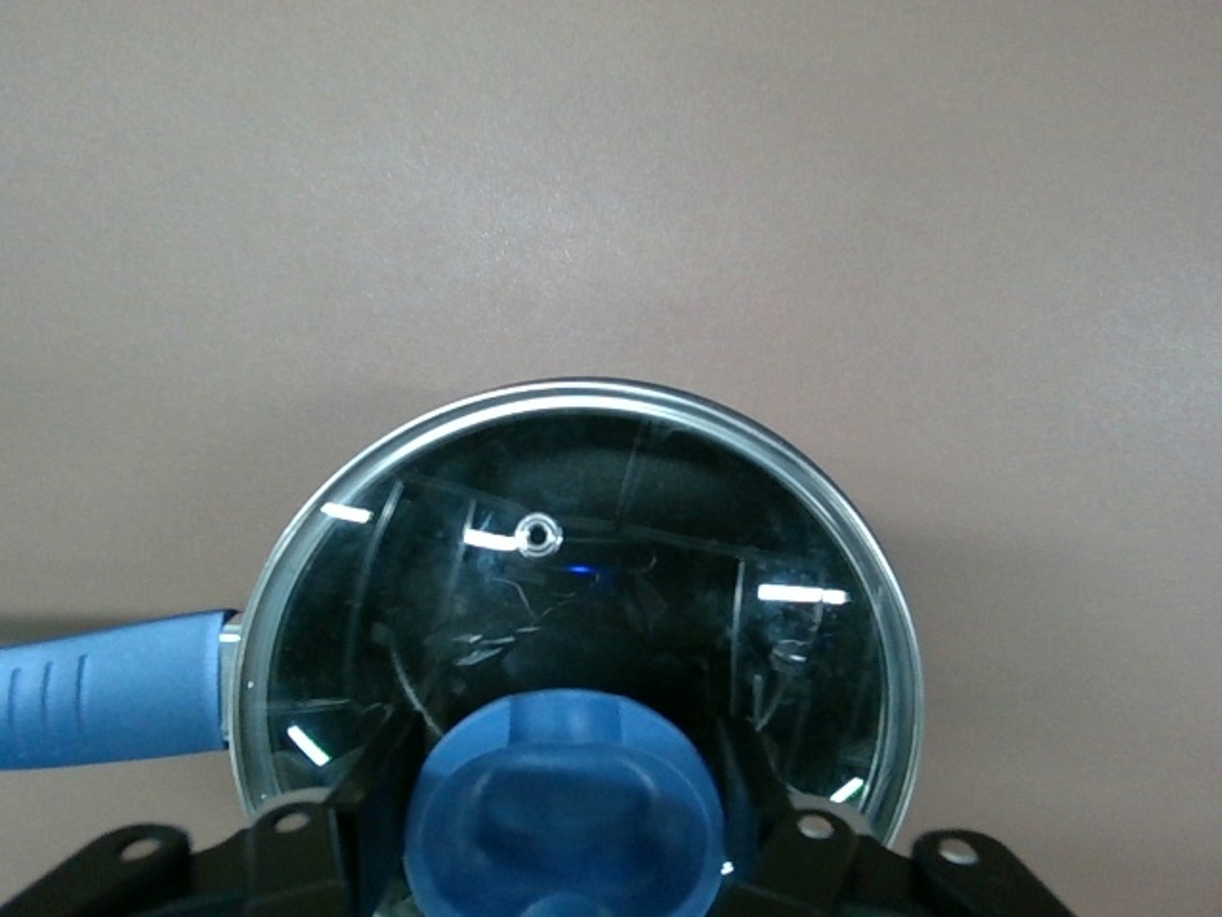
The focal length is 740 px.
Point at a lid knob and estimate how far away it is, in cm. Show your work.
Location: (564, 805)
Opposite edges: (411, 803), (720, 803)
Apparent span = 720 - 411 = 309 px
Physical span ≈ 5.6 cm
Distance from the camera = focal length × physical span / apparent span = 740 × 5.6 / 309 = 13.4 cm
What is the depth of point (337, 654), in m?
0.183
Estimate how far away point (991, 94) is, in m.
0.248
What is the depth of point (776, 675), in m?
0.181
